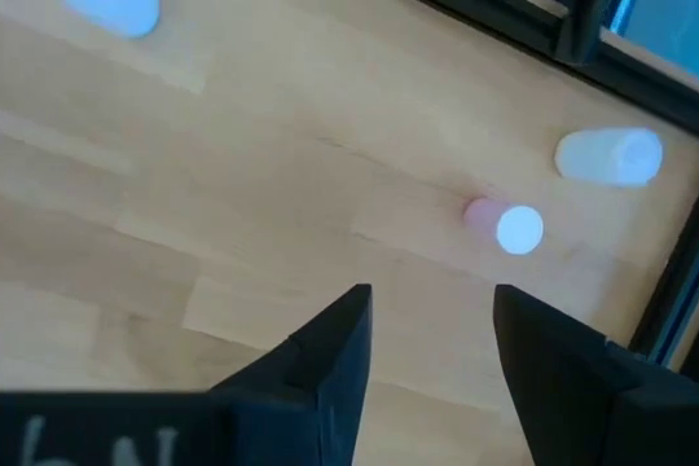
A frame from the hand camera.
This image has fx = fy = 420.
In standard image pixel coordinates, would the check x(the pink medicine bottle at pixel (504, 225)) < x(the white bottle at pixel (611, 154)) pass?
yes

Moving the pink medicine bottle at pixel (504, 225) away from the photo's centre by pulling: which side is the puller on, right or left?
right

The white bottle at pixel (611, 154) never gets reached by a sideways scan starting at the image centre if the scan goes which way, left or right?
left

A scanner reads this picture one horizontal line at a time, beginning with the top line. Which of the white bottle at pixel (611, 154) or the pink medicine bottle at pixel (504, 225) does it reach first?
the white bottle

